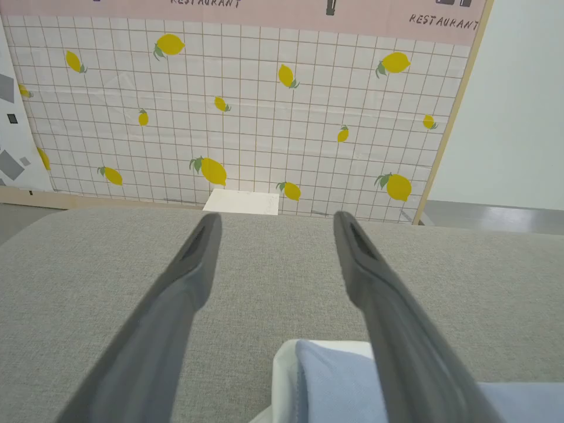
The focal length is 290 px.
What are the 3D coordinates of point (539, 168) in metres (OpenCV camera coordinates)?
(0.937, -0.155, 1.053)

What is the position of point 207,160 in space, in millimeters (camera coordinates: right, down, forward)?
(-236, -163, 882)

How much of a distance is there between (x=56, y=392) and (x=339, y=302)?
0.236 m

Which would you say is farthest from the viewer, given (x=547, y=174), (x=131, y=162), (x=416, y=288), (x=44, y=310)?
(x=547, y=174)

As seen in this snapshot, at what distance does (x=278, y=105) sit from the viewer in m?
0.793

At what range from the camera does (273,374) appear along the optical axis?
211mm

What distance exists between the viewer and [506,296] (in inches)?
12.04

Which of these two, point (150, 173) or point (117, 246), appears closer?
point (117, 246)

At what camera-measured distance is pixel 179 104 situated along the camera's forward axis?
2.599 ft

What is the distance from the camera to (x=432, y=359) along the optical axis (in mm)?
66

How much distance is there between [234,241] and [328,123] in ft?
1.890

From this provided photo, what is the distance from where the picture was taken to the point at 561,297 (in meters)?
0.312

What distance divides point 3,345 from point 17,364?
3.0cm

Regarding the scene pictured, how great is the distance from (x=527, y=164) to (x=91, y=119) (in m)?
1.487

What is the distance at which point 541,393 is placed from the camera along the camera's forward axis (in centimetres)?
21.1

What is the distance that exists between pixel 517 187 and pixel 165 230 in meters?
1.269

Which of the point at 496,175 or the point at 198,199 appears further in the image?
the point at 496,175

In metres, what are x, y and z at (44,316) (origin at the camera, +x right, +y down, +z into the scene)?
(-0.213, 0.095, 0.241)

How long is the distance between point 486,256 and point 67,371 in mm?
456

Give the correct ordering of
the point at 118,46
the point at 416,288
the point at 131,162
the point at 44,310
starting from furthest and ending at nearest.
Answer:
the point at 131,162, the point at 118,46, the point at 416,288, the point at 44,310

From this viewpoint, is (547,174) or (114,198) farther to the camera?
(547,174)

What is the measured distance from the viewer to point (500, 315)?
11.14 inches

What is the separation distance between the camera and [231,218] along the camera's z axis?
1.338 feet
